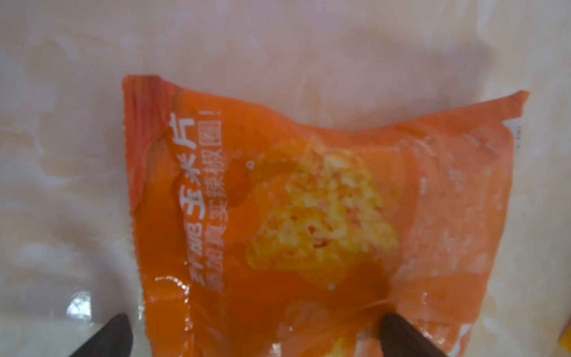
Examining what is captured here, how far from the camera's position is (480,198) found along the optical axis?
86 millimetres

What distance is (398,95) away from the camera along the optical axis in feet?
0.370

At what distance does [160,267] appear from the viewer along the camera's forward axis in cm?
7.7

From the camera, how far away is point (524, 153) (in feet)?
0.481

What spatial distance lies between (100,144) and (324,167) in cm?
7.0

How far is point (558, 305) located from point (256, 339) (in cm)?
21.9

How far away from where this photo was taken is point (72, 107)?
72 millimetres

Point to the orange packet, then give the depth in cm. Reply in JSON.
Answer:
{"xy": [315, 210], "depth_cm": 6.8}

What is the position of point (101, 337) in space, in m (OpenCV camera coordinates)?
(-0.057, 0.046, 0.073)

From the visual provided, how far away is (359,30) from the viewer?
0.330 feet

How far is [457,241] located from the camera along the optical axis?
0.084m

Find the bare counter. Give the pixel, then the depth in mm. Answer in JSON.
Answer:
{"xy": [12, 150], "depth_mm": 69}

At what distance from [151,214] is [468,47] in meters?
0.139

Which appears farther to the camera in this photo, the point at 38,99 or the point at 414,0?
the point at 414,0

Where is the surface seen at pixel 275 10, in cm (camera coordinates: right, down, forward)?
(-0.4, -5.3, 8.8)

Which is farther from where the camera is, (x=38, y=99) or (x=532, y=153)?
(x=532, y=153)

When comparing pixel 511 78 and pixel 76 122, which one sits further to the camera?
pixel 511 78

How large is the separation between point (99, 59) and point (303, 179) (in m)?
0.069

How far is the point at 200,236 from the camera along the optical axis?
0.230 ft
